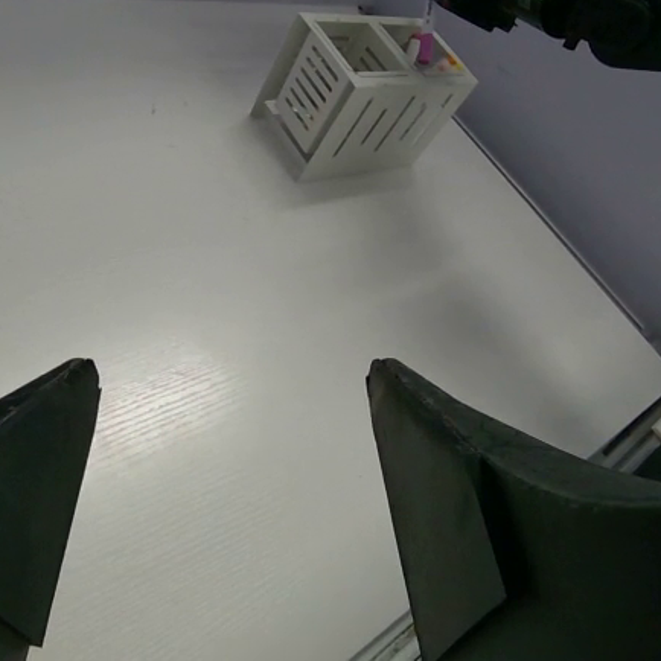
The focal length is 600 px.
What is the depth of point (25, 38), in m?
0.593
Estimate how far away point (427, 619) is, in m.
0.106
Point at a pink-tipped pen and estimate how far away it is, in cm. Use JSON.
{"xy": [427, 41], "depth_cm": 63.9}
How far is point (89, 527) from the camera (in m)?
0.366
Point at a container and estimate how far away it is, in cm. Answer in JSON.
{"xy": [349, 128], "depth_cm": 58.6}
